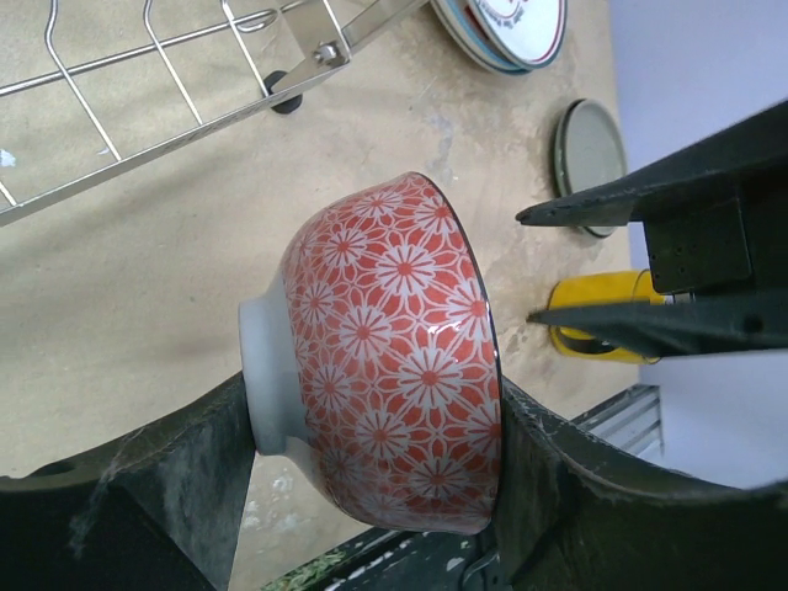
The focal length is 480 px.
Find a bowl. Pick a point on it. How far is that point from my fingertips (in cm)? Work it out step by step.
Where the fingertips would meet: pixel (373, 380), depth ≈ 14.8 cm
Bowl: pixel (371, 350), depth ≈ 10.7 cm
Forward = object depth − fingertip depth = 10.7 − 14.8 = -4.1 cm
Right of the fingertips ≈ 0.2 cm
Down from the fingertips ≈ -1.4 cm
Total distance = √(forward² + right² + down²) = √((-4.1)² + 0.2² + (-1.4)²) = 4.3 cm
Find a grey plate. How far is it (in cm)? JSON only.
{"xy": [589, 156], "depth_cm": 51.4}
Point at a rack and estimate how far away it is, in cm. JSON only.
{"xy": [326, 43], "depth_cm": 22.5}
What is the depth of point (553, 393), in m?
0.482
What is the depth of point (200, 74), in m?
0.252
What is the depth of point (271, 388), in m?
0.121
